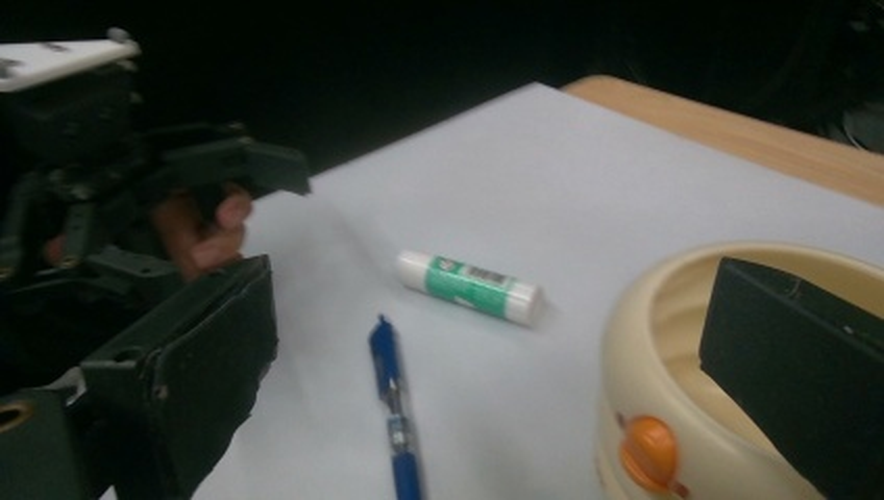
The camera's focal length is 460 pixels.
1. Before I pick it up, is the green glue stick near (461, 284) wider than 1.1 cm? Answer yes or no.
Yes
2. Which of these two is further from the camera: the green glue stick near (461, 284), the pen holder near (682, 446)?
Looks like the green glue stick.
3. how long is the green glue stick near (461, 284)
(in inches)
3.9 in, roughly.
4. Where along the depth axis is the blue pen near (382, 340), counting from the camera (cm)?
Roughly 27.1 cm from the viewpoint.
